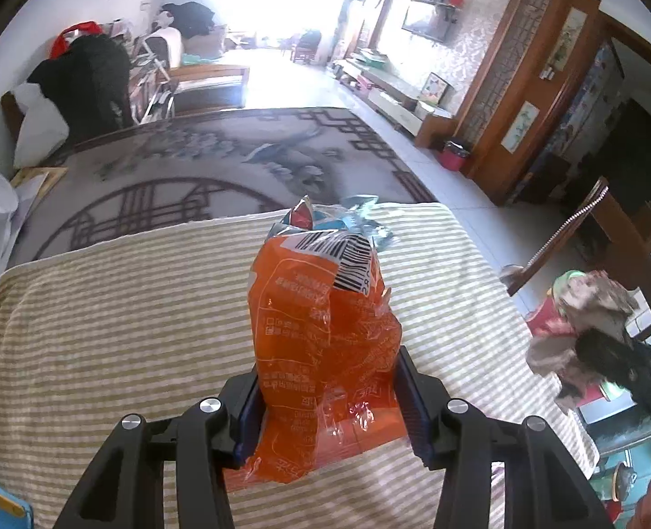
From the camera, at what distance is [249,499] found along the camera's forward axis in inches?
5.75

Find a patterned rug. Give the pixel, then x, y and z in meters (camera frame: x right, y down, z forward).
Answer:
(226, 161), at (-0.150, -0.158, 0.384)

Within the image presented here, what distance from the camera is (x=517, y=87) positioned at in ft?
4.84

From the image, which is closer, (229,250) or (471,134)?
(229,250)

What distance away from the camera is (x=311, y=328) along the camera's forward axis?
74mm

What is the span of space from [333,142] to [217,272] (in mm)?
338

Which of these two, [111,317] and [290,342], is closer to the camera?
[290,342]

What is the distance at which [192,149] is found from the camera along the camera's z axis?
39.3 cm

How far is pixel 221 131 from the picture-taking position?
1.448 feet

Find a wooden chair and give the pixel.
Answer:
[615,242]

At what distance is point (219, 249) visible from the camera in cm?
28.0

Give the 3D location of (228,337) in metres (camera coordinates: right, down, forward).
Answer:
(-0.085, 0.062, 0.226)

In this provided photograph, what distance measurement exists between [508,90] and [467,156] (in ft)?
2.46

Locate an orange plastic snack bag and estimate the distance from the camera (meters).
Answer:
[321,342], 0.076 meters

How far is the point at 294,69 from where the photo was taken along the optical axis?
11.094 feet

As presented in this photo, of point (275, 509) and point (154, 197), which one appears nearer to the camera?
point (275, 509)

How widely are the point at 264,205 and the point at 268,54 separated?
16.689 ft

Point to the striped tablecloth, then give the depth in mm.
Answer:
[131, 342], 198 mm

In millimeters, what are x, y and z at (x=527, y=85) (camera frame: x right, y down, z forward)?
(1565, -1473, 1419)

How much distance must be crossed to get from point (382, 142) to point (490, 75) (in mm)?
2204

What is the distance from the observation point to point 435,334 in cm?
27.1
